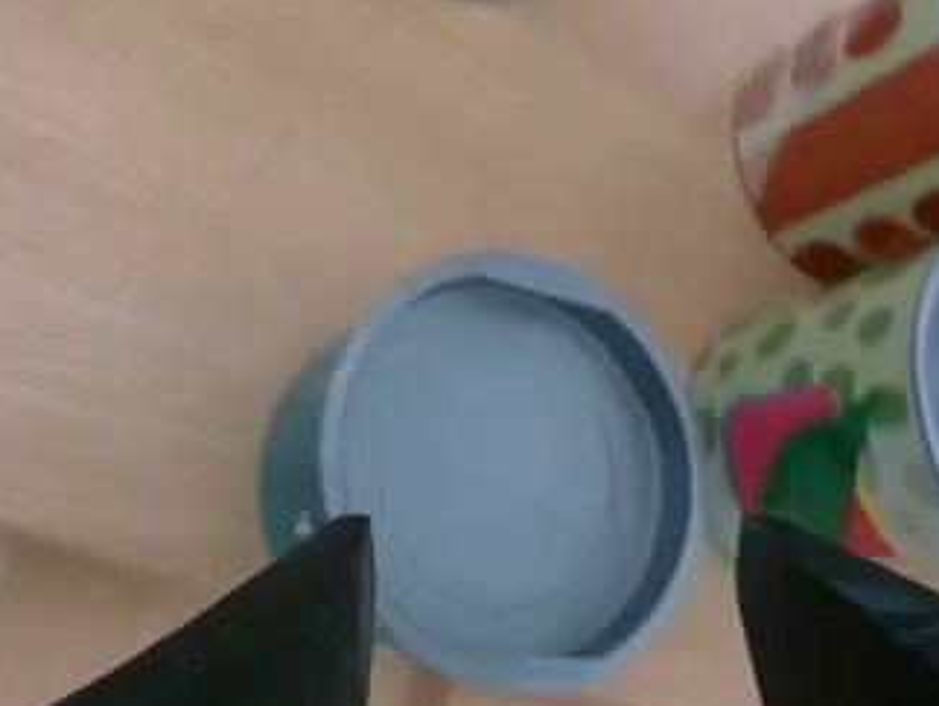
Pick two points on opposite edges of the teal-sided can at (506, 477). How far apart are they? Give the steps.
True size ~ 6.3 cm
Edges: (345, 338), (670, 618)
Size in the image = sqrt((670 - 345)**2 + (618 - 338)**2) = 429 px
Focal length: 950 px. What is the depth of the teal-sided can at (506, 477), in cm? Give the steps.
Depth = focal length * true size / size in the image = 950 * 6.3 / 429 = 14.0 cm
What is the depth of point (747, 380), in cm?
17.9
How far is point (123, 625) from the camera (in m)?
0.177
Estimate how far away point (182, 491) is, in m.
0.144
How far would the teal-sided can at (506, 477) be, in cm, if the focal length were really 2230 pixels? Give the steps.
Depth = focal length * true size / size in the image = 2230 * 6.3 / 429 = 32.7 cm
